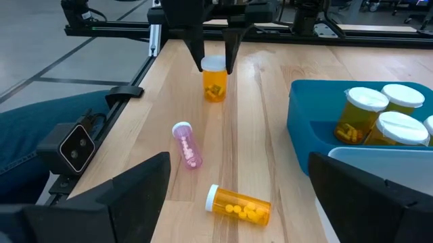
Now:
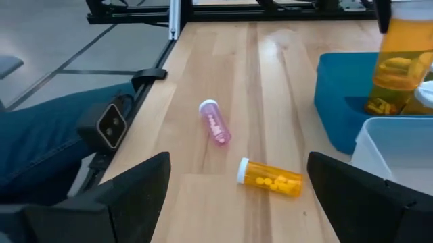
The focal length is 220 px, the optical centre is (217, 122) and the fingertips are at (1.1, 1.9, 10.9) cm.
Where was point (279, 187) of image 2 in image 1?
[248, 216]
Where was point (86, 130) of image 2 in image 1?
[47, 153]
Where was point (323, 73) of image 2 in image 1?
[294, 100]
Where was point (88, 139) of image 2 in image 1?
[48, 163]
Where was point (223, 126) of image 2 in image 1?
[195, 150]
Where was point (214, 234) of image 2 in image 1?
out of view
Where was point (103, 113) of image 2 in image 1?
[67, 136]
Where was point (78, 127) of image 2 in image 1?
[39, 149]
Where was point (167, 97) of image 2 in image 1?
[141, 117]
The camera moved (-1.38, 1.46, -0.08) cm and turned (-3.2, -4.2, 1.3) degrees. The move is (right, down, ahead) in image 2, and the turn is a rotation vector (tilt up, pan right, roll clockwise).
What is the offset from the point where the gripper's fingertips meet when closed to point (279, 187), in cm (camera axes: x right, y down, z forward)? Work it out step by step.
In image 1: (248, 216)
Lens distortion: small
Corrected for the turn = (248, 216) rotated by (3.2, 4.2, -1.3) degrees = (266, 202)
Disparity in y = 202 - 187 = 15 px
Pixels from centre = 202 - 122 = 80 px
Depth = (focal length × move down - pixels from centre × move ahead) / disparity = (220 × 1.46 - 80 × (-0.08)) / 15 = (321.2 - (-6.4)) / 15 = 327.6 / 15 = 21.8 cm
Right of the camera ≈ 6.2 cm
Down from the camera ≈ 6.6 cm
From the fingertips = (right, down, depth) - fingertips = (6.2, 6.6, 21.8) - (1.1, 1.9, 10.9) = (5.1, 4.7, 10.9) cm
Between the fingers? no
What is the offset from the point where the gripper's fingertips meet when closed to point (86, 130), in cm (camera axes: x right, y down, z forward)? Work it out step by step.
In image 1: (47, 153)
Lens distortion: small
Corrected for the turn = (47, 153) rotated by (3.2, 4.2, -1.3) degrees = (73, 143)
Disparity in x = 73 - 86 = -13 px
Pixels from centre = 73 - 217 = -144 px
Depth = (focal length × move right - pixels from centre × move ahead) / disparity = (220 × (-1.38) - (-144) × (-0.08)) / (-13) = (-303.6 - 11.52) / (-13) = -315.12 / (-13) = 24.2 cm
Right of the camera ≈ -14.6 cm
Down from the camera ≈ 0.9 cm
From the fingertips = (right, down, depth) - fingertips = (-14.6, 0.9, 24.2) - (1.1, 1.9, 10.9) = (-15.7, -1.0, 13.3) cm
Between the fingers? no
